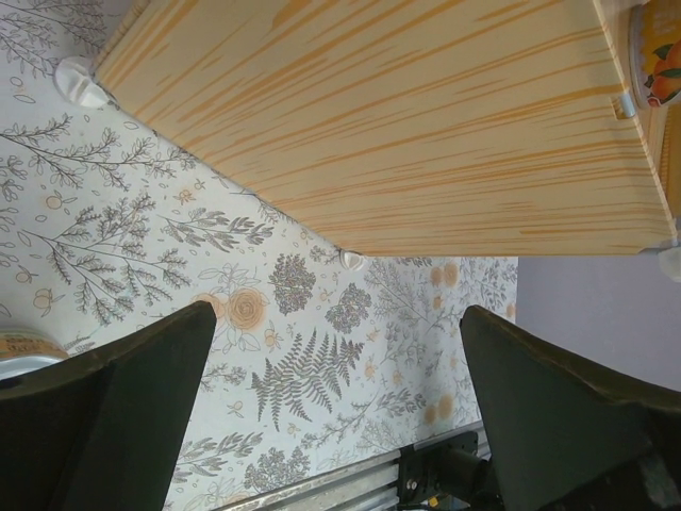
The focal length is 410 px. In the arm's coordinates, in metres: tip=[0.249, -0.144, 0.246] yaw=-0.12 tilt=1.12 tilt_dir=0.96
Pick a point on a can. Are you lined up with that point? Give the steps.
Can: pixel (655, 20)
Going straight down, the gripper lands at: (123, 292)
Error right in the picture ~ 0.190 m
Error up in the picture ~ 0.162 m
Picture right, in the arm's axes = (cos(yaw), sin(yaw)) = (cos(-0.12), sin(-0.12)) = (0.993, -0.120)
Picture up, in the arm's axes = (-sin(yaw), cos(yaw)) = (0.120, 0.993)
Move = error right * picture right + error up * picture up = 0.190 * (0.993, -0.120) + 0.162 * (0.120, 0.993) = (0.208, 0.138) m
Target = tip + move = (0.249, -0.144) + (0.208, 0.138) = (0.457, -0.006) m
Length of the move = sqrt(0.208**2 + 0.138**2) = 0.250 m
Lined up (within 0.02 m)? 0.250 >= 0.02, so no
